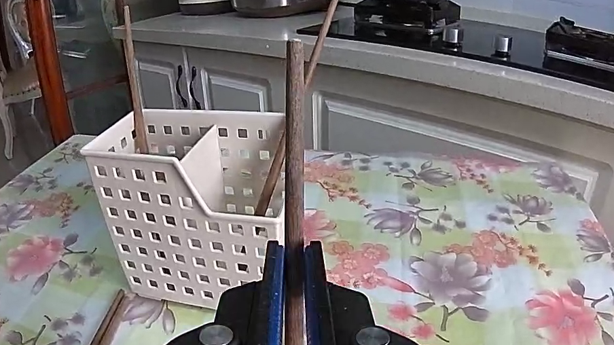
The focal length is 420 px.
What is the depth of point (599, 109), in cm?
51.0
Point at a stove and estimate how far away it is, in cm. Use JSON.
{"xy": [608, 61], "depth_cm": 65.1}
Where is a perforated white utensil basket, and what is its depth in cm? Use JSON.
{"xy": [189, 236], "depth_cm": 29.1}
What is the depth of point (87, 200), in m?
0.50
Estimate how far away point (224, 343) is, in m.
0.08
